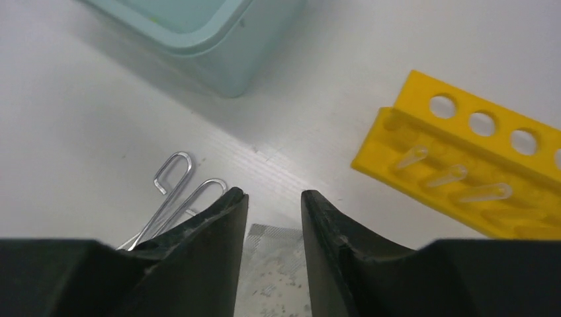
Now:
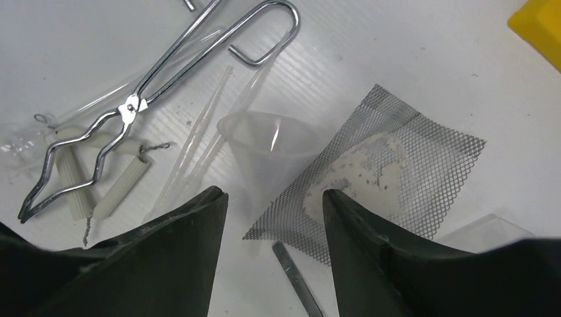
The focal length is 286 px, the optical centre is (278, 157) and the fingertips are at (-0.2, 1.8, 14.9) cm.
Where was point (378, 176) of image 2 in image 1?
[293, 279]
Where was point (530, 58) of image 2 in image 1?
[371, 184]
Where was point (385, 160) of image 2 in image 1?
[296, 267]
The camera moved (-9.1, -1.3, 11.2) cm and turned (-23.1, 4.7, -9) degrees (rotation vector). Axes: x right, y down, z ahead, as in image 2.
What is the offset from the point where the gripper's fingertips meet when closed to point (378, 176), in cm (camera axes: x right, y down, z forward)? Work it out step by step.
Match in image 1: (293, 279)
Lens distortion: small
With the camera's turn undone = (293, 279) rotated by (23.1, -4.7, 9) degrees = (260, 156)
Disparity in x = 260 - 378 = -118 px
Pixels from centre = 260 - 278 = -18 px
Depth = (focal length * move right - pixels from centre * move ahead) / disparity = (286 * (-9.1) - (-18) * 11.2) / (-118) = (-2602.6 - (-201.6)) / (-118) = -2401 / (-118) = 20.3 cm
Right of the camera = (x - centre x) * depth / focal length = (378 - 278) * 20.3 / 286 = 7.1 cm
Down from the camera = (y - centre y) * depth / focal length = (176 - 157) * 20.3 / 286 = 1.3 cm
From the fingertips = (right, down, depth) - fingertips = (7.1, 1.3, 20.3) - (-0.2, 1.8, 14.9) = (7.3, -0.5, 5.4) cm
Between the fingers? no
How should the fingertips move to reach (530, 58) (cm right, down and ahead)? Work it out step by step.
Match in image 1: (371, 184)
Lens distortion: small
With the camera's turn undone = (371, 184) rotated by (23.1, -4.7, 9) degrees = (352, 80)
Disparity in x = 352 - 530 = -178 px
Pixels from centre = 352 - 278 = 74 px
Depth = (focal length * move right - pixels from centre * move ahead) / disparity = (286 * (-9.1) - 74 * 11.2) / (-178) = (-2602.6 - 828.8) / (-178) = -3431.4 / (-178) = 19.3 cm
Right of the camera: about 17.2 cm
Down from the camera: about -6.8 cm
From the fingertips = (right, down, depth) - fingertips = (17.2, -6.8, 19.3) - (-0.2, 1.8, 14.9) = (17.4, -8.6, 4.4) cm
Between the fingers? no
